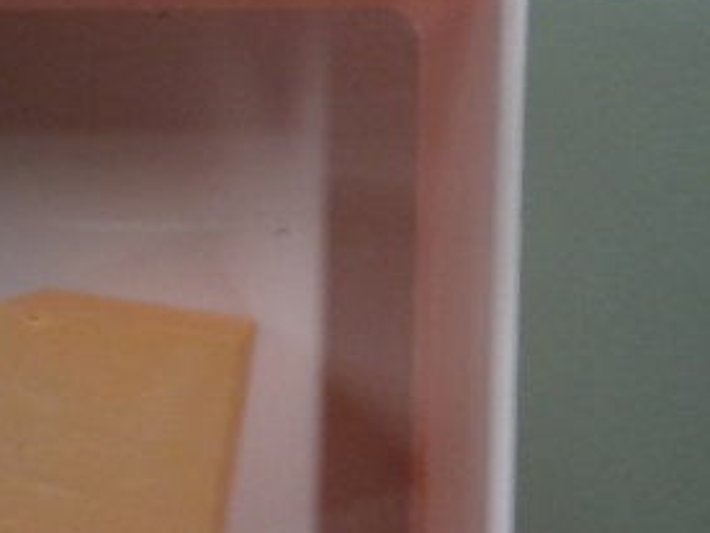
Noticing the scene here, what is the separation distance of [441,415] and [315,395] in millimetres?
46

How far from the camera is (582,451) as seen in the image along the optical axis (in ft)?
1.115

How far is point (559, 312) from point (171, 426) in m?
0.119

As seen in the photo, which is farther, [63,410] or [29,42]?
[29,42]

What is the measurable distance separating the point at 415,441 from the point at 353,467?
1.8cm

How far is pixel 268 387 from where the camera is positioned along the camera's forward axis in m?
0.334

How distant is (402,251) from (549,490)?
0.076 m

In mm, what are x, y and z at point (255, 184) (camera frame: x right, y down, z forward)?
(-28, -23, 331)

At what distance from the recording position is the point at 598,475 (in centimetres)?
34.0

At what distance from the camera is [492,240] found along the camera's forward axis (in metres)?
0.237

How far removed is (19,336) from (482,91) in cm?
11.9

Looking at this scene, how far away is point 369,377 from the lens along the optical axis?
0.335m

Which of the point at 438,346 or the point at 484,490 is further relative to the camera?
the point at 438,346

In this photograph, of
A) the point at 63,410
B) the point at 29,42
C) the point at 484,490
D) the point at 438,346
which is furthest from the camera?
the point at 29,42

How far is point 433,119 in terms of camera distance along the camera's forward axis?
1.042 ft

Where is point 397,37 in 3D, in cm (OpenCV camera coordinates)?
(1.2, -6.4, 33.0)

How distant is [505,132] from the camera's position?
23.1 centimetres

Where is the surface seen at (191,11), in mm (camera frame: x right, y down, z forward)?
(-46, -72, 328)

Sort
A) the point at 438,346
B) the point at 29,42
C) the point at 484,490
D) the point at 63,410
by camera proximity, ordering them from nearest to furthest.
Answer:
the point at 484,490, the point at 63,410, the point at 438,346, the point at 29,42

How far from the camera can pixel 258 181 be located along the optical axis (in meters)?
0.331

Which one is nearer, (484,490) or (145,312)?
(484,490)

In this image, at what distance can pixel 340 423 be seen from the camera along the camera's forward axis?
335 mm
